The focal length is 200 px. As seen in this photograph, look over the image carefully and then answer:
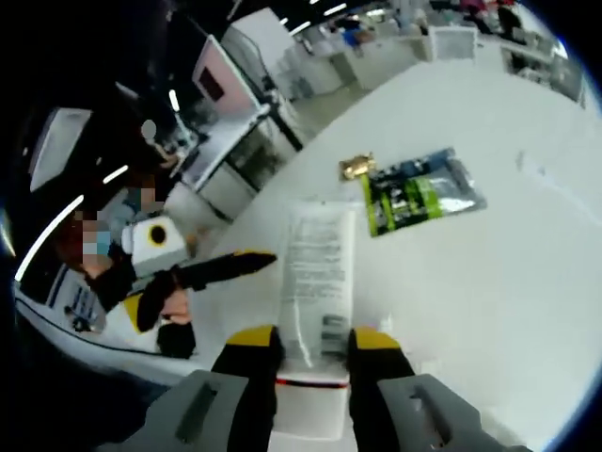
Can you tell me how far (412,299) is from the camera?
0.574 ft

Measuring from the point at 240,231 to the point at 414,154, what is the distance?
362 mm

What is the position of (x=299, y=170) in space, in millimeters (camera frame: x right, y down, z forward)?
(-29, -137, 410)

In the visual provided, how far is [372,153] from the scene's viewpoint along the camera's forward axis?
12.77 inches

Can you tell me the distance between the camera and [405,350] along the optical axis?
15.0 centimetres

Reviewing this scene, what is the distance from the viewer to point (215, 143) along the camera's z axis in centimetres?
48.6

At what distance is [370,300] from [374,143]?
28.3 centimetres

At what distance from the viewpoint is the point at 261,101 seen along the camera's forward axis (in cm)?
39.6

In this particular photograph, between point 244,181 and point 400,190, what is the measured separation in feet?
4.80

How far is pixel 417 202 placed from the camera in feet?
0.74

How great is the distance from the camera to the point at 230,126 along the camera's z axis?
49.2cm

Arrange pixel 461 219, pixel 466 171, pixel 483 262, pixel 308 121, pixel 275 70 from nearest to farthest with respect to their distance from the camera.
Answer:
pixel 483 262 → pixel 461 219 → pixel 466 171 → pixel 308 121 → pixel 275 70

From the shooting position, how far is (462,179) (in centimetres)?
20.5

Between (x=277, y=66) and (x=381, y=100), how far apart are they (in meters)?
3.79

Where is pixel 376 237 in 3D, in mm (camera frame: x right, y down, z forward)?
(77, 3, 234)

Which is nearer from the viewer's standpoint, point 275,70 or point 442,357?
point 442,357

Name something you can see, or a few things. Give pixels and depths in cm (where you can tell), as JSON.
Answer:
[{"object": "white tabletop", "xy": [507, 282]}, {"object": "small gold packet", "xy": [356, 167], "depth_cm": 32.0}, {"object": "green sachet", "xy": [418, 201], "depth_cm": 22.6}, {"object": "white tube", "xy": [317, 273], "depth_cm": 10.9}]
